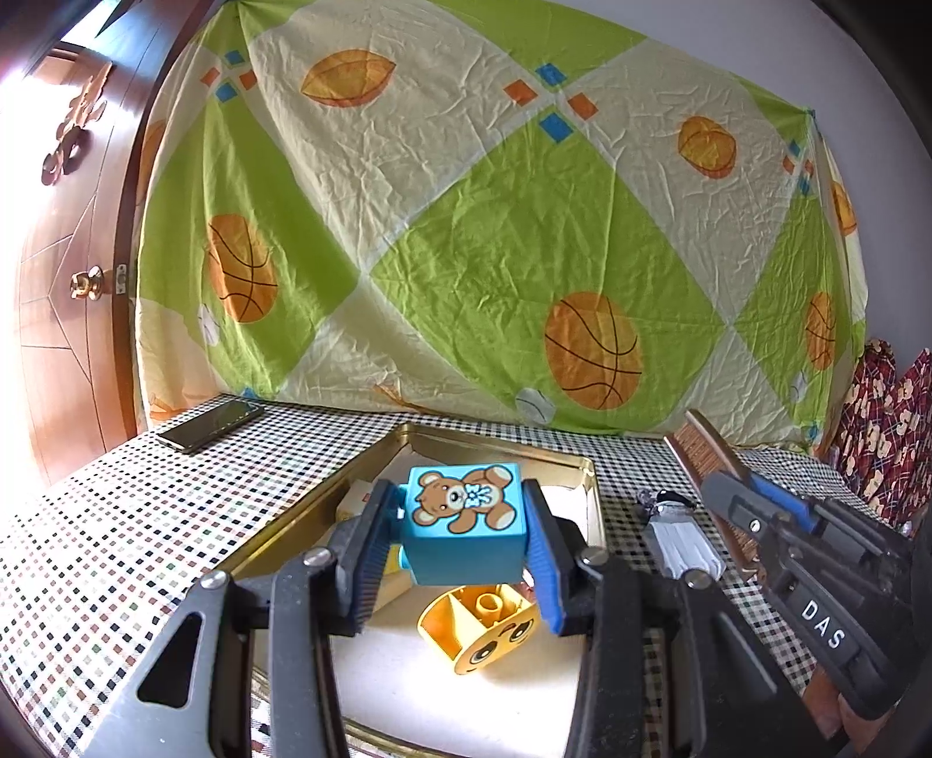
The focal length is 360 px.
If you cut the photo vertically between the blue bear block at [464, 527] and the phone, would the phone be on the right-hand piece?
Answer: no
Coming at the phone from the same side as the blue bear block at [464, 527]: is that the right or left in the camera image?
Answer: right
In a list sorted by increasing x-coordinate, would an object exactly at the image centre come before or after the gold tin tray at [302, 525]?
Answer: after
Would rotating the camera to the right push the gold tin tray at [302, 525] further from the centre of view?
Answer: yes
